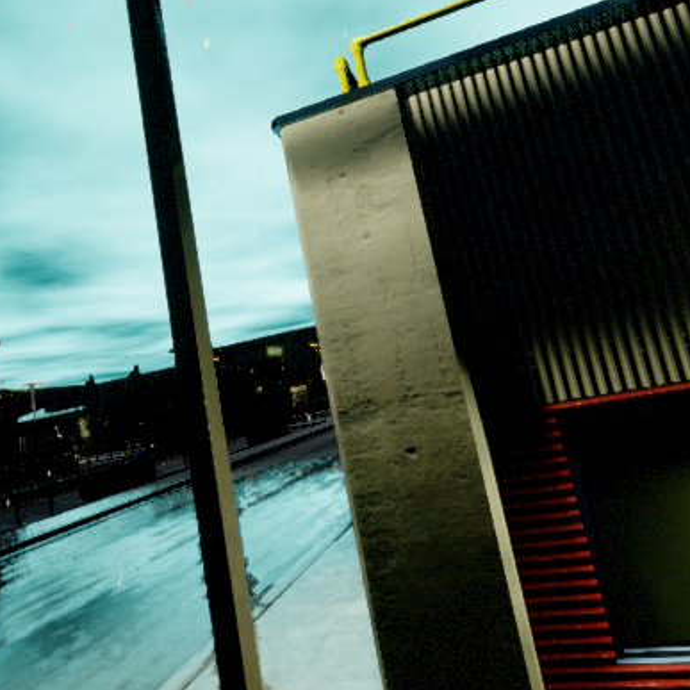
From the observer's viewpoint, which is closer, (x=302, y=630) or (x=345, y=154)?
(x=345, y=154)

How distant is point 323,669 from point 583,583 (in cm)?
364

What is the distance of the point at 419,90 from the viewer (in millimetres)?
4094

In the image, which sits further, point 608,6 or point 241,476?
point 241,476

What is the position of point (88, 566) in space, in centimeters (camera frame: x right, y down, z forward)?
(-633, 532, 1450)

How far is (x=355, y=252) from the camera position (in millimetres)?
4077

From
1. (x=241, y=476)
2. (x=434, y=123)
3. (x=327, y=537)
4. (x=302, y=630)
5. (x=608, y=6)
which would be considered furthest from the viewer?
(x=241, y=476)

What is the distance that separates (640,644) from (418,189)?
3.21 metres

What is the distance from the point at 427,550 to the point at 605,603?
1.14m

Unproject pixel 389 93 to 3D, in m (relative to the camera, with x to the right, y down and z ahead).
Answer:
(0.32, -1.85, 4.00)

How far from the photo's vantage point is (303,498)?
18202 millimetres

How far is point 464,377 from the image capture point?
3875 mm

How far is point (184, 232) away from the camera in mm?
3653

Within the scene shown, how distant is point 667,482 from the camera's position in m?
3.81

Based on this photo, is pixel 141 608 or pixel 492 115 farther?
pixel 141 608

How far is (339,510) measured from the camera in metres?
15.4

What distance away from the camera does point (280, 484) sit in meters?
22.1

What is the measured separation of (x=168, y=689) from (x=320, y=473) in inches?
647

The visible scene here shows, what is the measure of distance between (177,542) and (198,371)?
13.1 meters

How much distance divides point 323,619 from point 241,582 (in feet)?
15.3

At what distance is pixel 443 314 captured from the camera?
389 centimetres

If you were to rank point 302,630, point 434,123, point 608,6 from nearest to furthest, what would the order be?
1. point 608,6
2. point 434,123
3. point 302,630

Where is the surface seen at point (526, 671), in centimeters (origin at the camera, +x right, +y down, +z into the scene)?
(109, 194, 375)
